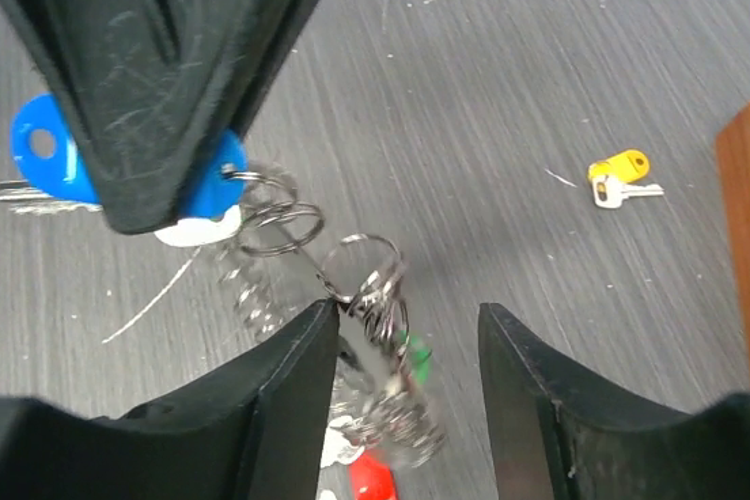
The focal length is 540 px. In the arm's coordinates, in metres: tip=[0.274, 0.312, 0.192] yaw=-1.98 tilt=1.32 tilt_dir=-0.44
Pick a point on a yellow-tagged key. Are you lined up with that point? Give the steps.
Yellow-tagged key: at (629, 165)
Going straight down, the gripper lands at: (382, 411)
Gap right in the image ≈ 0.172 m
Gap up in the image ≈ 0.169 m
Image right, in the arm's axes = (cos(yaw), sin(yaw)) = (cos(-1.98), sin(-1.98)) = (-0.398, -0.917)
Image up, in the arm's axes = (-sin(yaw), cos(yaw)) = (0.917, -0.398)
Move = gap right × image right + gap up × image up = 0.172 × (-0.398, -0.917) + 0.169 × (0.917, -0.398) = (0.087, -0.225) m
Target = tip + move = (0.274, 0.312) + (0.087, -0.225) = (0.361, 0.087) m
Distance to move = √(0.087² + (-0.225)²) = 0.241 m
Lined up (within 0.02 m)? 0.241 ≥ 0.02, so no
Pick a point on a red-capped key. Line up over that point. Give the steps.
Red-capped key: at (372, 484)
Going straight down, the gripper lands at: (382, 411)
Gap right in the image ≈ -0.005 m
Gap up in the image ≈ -0.039 m
Image right, in the arm's axes = (cos(yaw), sin(yaw)) = (cos(-1.98), sin(-1.98)) = (-0.398, -0.917)
Image up, in the arm's axes = (-sin(yaw), cos(yaw)) = (0.917, -0.398)
Move = gap right × image right + gap up × image up = -0.005 × (-0.398, -0.917) + (-0.039) × (0.917, -0.398) = (-0.034, 0.020) m
Target = tip + move = (0.274, 0.312) + (-0.034, 0.020) = (0.240, 0.332) m
Distance to move = √((-0.034)² + 0.020²) = 0.039 m
Lined up already (within 0.02 m)? 0.039 ≥ 0.02, so no
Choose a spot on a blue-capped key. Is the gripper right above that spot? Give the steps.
Blue-capped key: at (59, 174)
Going straight down, the gripper lands at: (382, 411)
Gap right in the image ≈ -0.075 m
Gap up in the image ≈ 0.012 m
Image right, in the arm's axes = (cos(yaw), sin(yaw)) = (cos(-1.98), sin(-1.98)) = (-0.398, -0.917)
Image up, in the arm's axes = (-sin(yaw), cos(yaw)) = (0.917, -0.398)
Move = gap right × image right + gap up × image up = -0.075 × (-0.398, -0.917) + 0.012 × (0.917, -0.398) = (0.041, 0.064) m
Target = tip + move = (0.274, 0.312) + (0.041, 0.064) = (0.315, 0.376) m
Distance to move = √(0.041² + 0.064²) = 0.076 m
Lined up (within 0.02 m)? 0.076 ≥ 0.02, so no
